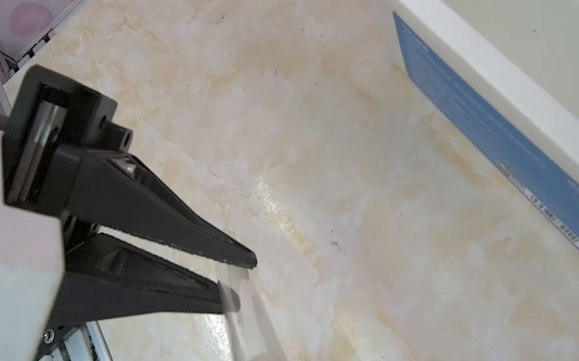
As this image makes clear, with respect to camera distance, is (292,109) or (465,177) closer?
(465,177)

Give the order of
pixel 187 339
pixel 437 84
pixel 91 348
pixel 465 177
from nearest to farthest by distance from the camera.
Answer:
pixel 437 84, pixel 465 177, pixel 187 339, pixel 91 348

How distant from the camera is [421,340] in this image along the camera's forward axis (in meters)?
0.34

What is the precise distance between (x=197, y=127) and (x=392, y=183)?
206mm

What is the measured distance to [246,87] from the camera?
1.445 feet

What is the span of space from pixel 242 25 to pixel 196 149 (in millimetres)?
136

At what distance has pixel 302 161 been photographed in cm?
40.2

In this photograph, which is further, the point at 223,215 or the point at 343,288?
the point at 223,215

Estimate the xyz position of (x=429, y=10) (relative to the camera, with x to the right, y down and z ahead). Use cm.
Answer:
(6.8, -7.8, 21.1)

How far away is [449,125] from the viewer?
36.8 cm

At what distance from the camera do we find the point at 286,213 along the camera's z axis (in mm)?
394

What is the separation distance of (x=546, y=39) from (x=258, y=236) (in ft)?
0.94

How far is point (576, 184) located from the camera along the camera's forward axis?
227 millimetres

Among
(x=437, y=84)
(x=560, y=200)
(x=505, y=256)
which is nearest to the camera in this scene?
(x=560, y=200)

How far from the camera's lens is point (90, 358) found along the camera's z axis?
419 millimetres

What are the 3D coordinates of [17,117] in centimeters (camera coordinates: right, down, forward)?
(-9.4, -2.1, 14.5)

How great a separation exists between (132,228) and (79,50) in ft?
1.51

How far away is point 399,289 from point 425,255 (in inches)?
1.29

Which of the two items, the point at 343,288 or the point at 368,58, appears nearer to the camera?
the point at 343,288

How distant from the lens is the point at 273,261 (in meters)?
0.39

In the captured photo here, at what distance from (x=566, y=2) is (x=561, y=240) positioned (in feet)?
0.60

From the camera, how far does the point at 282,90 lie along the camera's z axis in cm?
42.6

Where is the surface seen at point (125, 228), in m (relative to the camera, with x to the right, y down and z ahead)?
(-0.061, 0.017, 0.157)
